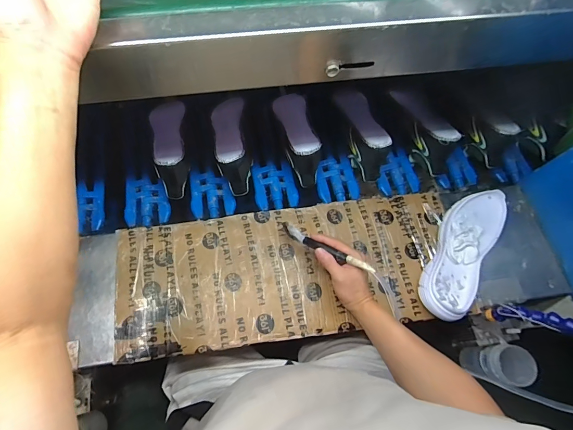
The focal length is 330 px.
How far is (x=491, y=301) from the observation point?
0.695 metres

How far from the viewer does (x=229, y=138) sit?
0.692 meters

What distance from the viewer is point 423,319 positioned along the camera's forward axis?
0.647 meters

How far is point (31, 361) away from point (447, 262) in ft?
2.193

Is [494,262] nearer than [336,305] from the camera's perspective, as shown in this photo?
No

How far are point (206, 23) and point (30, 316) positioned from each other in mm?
322

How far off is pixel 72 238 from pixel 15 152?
3.36 inches

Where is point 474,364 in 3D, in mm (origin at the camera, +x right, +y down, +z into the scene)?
(388, 312, 745)

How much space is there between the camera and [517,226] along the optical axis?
777mm

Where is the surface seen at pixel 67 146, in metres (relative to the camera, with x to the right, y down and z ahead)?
(-0.198, -0.062, 0.284)

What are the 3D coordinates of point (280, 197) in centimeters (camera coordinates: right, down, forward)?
(-1.5, -4.0, 74.2)

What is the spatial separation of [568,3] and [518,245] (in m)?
0.481

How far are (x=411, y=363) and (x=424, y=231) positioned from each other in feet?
0.970

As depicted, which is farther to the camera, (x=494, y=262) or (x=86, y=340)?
(x=494, y=262)

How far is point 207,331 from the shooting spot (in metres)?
0.584

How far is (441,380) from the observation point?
48.6 centimetres

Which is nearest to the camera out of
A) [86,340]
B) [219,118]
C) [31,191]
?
[31,191]

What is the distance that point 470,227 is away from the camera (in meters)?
0.715

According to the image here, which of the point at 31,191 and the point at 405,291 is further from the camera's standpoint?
the point at 405,291

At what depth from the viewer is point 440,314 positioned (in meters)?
0.620

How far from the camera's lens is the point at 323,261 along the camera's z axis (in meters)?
0.587

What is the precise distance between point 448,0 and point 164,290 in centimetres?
59.1

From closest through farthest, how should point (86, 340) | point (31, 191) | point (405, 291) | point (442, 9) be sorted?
point (31, 191) → point (442, 9) → point (86, 340) → point (405, 291)
